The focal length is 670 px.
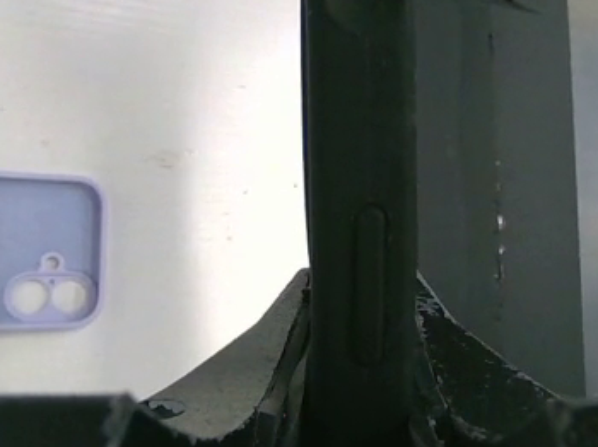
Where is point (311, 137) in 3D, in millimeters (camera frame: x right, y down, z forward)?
(2, -10, 76)

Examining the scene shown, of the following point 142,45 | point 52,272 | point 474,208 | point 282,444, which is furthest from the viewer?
point 474,208

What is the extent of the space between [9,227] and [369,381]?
0.975ft

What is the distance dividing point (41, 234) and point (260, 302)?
116 millimetres

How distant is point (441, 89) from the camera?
1.388ft

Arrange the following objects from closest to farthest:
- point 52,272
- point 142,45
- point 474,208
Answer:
point 52,272, point 142,45, point 474,208

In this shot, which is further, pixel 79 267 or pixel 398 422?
pixel 79 267

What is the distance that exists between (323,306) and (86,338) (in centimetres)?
28.9

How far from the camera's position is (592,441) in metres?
0.03

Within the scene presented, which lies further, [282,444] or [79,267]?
[79,267]

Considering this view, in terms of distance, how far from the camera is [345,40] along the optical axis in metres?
0.07

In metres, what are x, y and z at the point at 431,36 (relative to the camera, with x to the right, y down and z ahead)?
(0.086, -0.121, 0.424)

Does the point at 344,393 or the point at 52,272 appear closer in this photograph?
the point at 344,393

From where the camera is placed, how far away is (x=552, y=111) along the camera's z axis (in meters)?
0.45

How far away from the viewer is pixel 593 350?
0.44 meters

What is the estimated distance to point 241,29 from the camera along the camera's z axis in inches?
15.12

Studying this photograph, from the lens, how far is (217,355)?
0.10 m

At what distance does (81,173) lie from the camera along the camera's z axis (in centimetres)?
35.0

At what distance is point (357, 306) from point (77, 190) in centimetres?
29.6

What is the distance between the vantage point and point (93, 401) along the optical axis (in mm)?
36

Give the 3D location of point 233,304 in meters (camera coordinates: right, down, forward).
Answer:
(-0.035, 0.043, 0.367)

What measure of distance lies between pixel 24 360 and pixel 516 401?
0.30 meters

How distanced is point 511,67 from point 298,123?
16.1 centimetres
